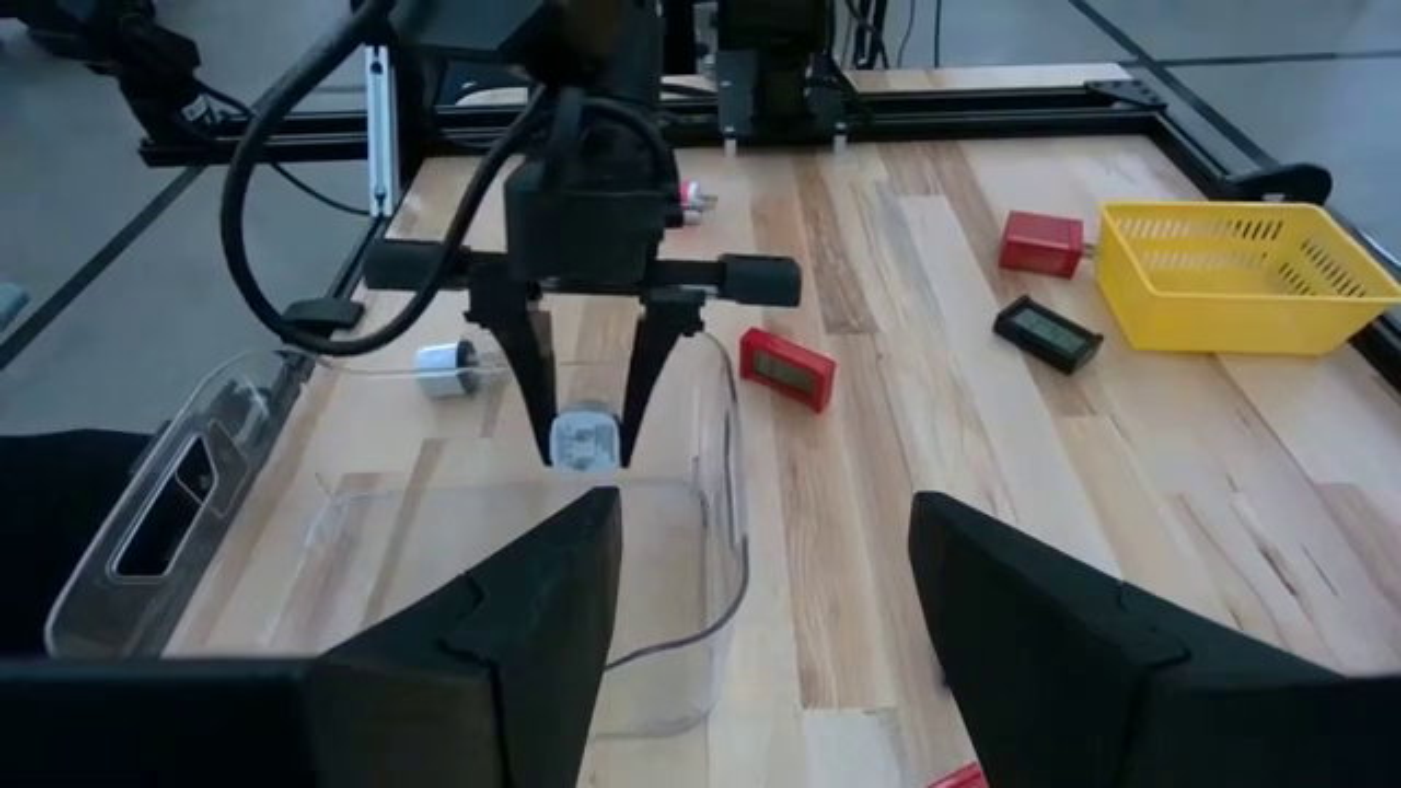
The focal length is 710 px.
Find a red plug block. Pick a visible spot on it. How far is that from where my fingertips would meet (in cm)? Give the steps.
Where the fingertips would meet: pixel (768, 518), depth: about 10.9 cm
Red plug block: pixel (1043, 239), depth: about 54.1 cm
Forward = object depth - fingertip depth = 54.1 - 10.9 = 43.2 cm
Right of the fingertips: about 25.2 cm
Down from the fingertips: about -13.9 cm
Total distance = sqrt(forward^2 + right^2 + down^2) = sqrt(43.2^2 + 25.2^2 + (-13.9)^2) = 51.9 cm
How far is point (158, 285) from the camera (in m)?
2.018
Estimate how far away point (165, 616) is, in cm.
37.0
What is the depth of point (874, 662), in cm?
34.4
